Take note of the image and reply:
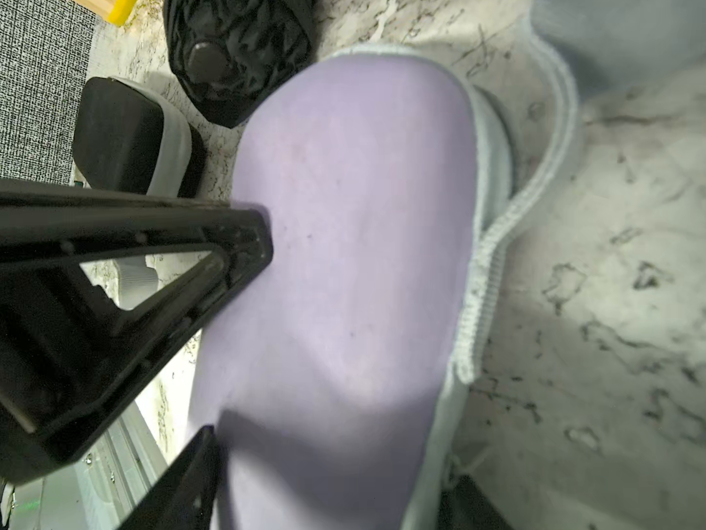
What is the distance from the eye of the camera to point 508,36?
101 mm

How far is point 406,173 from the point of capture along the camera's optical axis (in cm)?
7.4

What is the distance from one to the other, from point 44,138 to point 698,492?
0.792 m

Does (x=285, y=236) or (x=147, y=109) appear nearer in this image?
(x=285, y=236)

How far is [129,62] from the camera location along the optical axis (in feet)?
1.109

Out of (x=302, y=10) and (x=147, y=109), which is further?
(x=147, y=109)

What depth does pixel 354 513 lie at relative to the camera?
0.071 m

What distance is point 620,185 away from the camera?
0.082 meters

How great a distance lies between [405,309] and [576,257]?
1.79 inches

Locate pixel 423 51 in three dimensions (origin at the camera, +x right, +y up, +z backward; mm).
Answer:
(24, 70, -117)

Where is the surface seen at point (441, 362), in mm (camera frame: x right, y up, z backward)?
(18, -19, -73)

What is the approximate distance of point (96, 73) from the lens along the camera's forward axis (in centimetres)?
44.6

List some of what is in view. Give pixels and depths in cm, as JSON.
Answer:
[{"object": "sleeve", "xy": [346, 280], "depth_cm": 7.8}]

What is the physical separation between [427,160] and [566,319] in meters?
0.050

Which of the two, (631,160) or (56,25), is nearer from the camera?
(631,160)

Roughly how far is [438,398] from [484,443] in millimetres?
31

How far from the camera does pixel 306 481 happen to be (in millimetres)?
75

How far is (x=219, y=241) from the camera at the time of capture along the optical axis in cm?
8.6
